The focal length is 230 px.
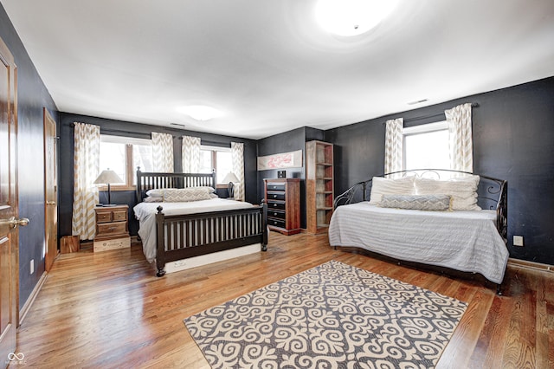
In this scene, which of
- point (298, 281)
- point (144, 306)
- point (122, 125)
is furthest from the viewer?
point (122, 125)

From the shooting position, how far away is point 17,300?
1.67 meters

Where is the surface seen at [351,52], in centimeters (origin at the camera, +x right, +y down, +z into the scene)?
(70, -125, 214)

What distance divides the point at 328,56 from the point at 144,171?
4132 mm

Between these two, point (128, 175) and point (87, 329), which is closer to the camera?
point (87, 329)

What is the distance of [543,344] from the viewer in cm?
154

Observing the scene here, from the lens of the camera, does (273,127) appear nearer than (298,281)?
No

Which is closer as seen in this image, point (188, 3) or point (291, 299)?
point (188, 3)

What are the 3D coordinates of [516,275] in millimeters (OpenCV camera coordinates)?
(2818, 1075, 2664)

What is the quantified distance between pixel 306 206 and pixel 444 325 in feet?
10.8

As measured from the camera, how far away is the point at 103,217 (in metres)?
3.82

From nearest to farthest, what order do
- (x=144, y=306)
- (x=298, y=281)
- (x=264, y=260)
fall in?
1. (x=144, y=306)
2. (x=298, y=281)
3. (x=264, y=260)

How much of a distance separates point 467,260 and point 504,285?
468 mm

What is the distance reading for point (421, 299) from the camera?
2158 mm

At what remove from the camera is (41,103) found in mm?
2566

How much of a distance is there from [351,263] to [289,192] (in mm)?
2065

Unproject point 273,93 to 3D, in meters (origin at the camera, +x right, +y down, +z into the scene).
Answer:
(-0.05, -1.27, 3.18)

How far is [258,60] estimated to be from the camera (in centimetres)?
229

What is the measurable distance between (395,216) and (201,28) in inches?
118

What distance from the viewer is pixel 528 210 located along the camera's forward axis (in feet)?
9.55

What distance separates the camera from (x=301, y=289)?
234 centimetres

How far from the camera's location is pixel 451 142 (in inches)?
137

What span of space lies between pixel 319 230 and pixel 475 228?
2813 millimetres
